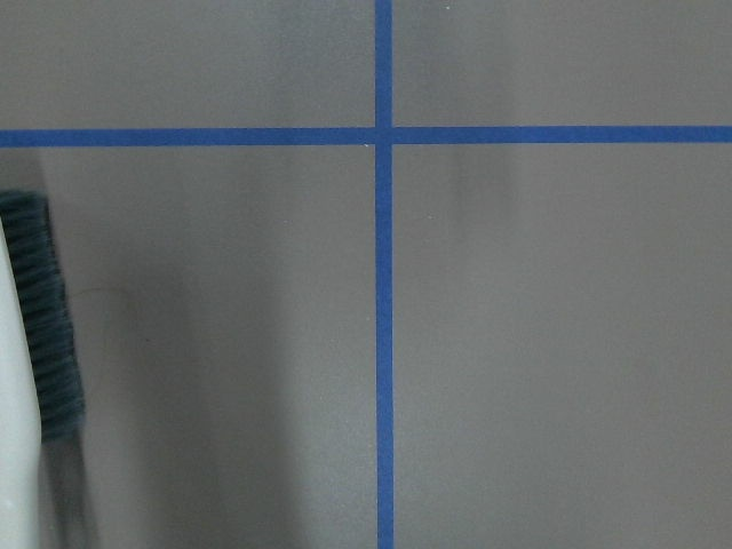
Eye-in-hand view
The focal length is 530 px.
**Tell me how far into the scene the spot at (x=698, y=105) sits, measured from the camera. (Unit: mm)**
Its depth is about 319 millimetres.

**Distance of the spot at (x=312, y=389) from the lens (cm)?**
The camera is 32.3 centimetres from the spot at (x=312, y=389).

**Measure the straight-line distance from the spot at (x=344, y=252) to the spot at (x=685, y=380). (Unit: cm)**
Approximately 22.8 centimetres.

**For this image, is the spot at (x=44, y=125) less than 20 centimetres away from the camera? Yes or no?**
no

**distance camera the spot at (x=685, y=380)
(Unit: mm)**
It's about 330 millimetres away.

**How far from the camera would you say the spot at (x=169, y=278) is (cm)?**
About 31.6 centimetres from the camera.

